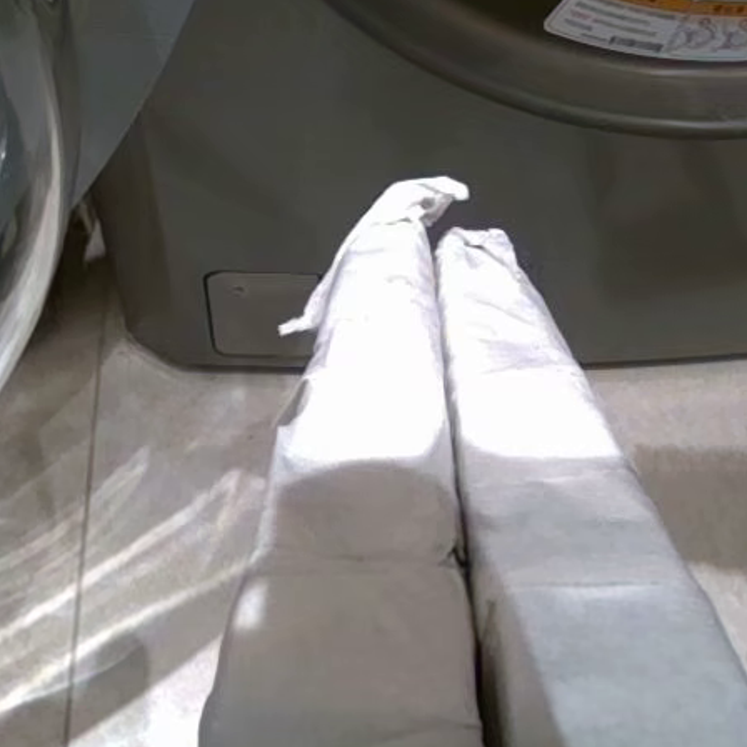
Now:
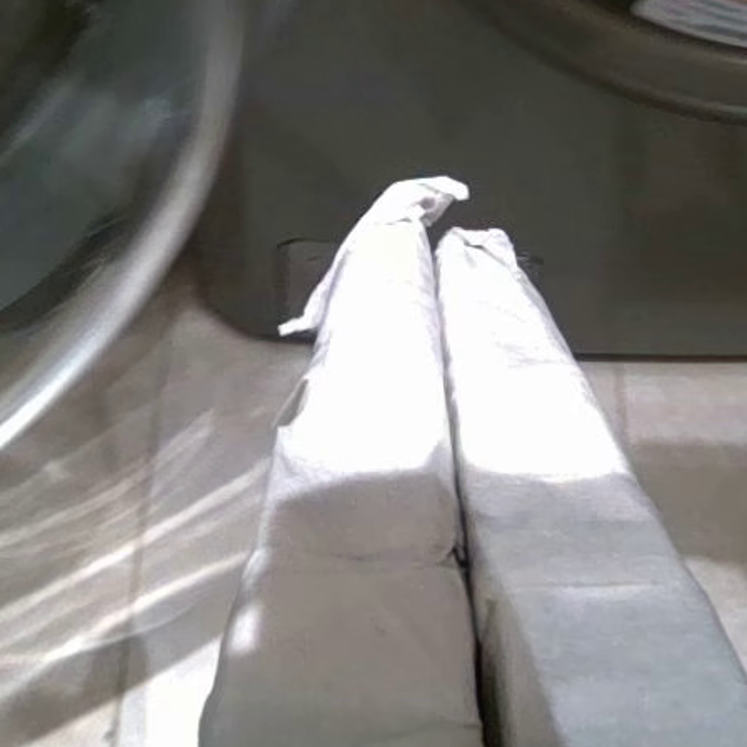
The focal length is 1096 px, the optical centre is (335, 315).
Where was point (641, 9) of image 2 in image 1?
[548, 25]
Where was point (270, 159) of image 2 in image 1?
[184, 192]
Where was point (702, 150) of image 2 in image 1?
[621, 162]
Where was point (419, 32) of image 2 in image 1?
[322, 61]
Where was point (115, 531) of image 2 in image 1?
[54, 575]
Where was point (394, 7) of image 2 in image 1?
[293, 37]
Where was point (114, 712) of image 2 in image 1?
out of view
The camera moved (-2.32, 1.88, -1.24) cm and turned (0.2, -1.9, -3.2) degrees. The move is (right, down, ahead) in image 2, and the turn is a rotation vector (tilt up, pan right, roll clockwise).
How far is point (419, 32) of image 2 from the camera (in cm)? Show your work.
Match in image 1: (322, 61)
Lens distortion: small
Corrected for the turn = (322, 61) rotated by (-0.2, 1.9, 3.2) degrees = (372, 66)
Shift in x = 372 - 419 = -47 px
Pixels from centre = 372 - 335 = 37 px
Depth = (focal length * move right - pixels from centre * move ahead) / shift = (1096 * (-2.32) - 37 * (-1.24)) / (-47) = (-2542.72 - (-45.88)) / (-47) = -2496.84 / (-47) = 53.1 cm
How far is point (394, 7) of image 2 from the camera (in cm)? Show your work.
Match in image 1: (293, 37)
Lens distortion: small
Corrected for the turn = (293, 37) rotated by (-0.2, 1.9, 3.2) degrees = (345, 40)
Shift in x = 345 - 394 = -49 px
Pixels from centre = 345 - 335 = 10 px
Depth = (focal length * move right - pixels from centre * move ahead) / shift = (1096 * (-2.32) - 10 * (-1.24)) / (-49) = (-2542.72 - (-12.4)) / (-49) = -2530.32 / (-49) = 51.6 cm
